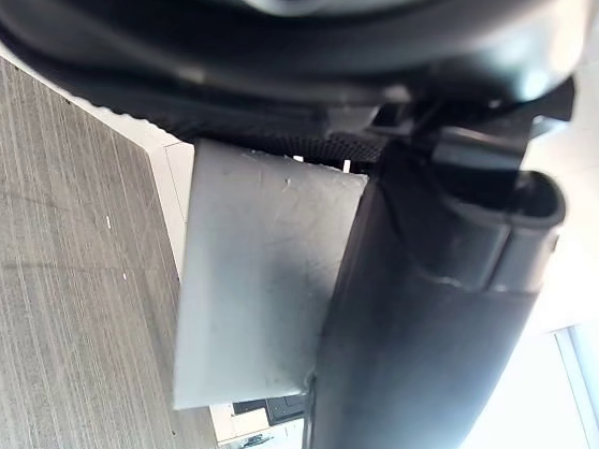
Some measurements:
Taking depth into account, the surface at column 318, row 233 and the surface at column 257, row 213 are 0.6 in apart.
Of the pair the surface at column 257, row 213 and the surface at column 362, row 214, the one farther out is the surface at column 257, row 213.
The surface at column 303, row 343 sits 3.3 in from the camera.
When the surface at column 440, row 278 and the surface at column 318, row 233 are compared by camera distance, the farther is the surface at column 318, row 233.
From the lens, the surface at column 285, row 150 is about 3.3 in away.
